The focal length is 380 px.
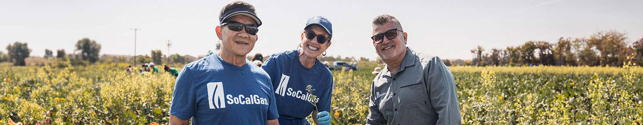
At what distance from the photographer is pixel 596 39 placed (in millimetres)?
55052

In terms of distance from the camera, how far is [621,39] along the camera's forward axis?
52.5m

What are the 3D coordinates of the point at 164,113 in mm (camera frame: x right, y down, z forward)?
(-2119, 688, 4964)

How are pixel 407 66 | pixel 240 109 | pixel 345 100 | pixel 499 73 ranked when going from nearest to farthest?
pixel 240 109 → pixel 407 66 → pixel 345 100 → pixel 499 73

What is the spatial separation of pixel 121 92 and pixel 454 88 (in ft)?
13.6

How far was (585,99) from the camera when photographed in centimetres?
743

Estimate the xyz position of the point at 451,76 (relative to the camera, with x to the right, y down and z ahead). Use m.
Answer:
(0.82, 0.09, 2.43)

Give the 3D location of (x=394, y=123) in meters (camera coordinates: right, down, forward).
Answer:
(0.48, 0.40, 2.53)

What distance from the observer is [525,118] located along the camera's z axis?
3565 mm

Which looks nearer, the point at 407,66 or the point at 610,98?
the point at 407,66

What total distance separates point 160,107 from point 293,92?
115 inches

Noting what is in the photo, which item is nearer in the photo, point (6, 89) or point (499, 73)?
point (6, 89)

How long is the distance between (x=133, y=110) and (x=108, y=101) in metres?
0.52

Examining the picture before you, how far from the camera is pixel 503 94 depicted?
7.49 m

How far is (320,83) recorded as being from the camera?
9.42 ft

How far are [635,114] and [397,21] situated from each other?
9.04 feet

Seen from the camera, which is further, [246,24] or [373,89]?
[373,89]

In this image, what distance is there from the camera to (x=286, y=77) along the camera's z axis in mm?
2797

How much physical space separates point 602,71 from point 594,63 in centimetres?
3415

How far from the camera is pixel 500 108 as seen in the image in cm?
433

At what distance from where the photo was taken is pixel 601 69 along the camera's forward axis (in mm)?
26438

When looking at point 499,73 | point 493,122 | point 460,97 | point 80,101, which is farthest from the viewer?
point 499,73

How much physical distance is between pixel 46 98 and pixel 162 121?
198 centimetres
